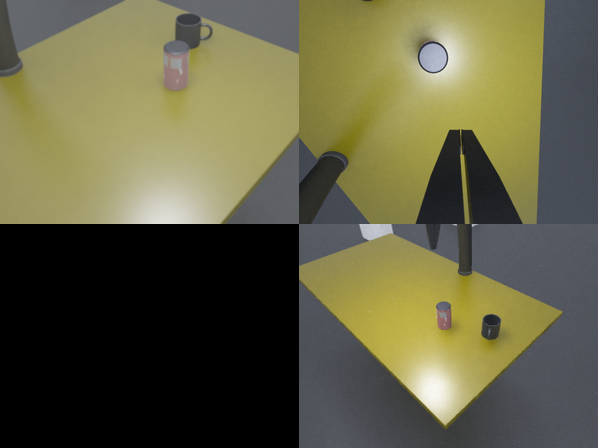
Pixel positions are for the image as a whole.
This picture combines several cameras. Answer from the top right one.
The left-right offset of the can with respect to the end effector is 4.7 cm left.
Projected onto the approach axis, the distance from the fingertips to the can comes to 24.2 cm.
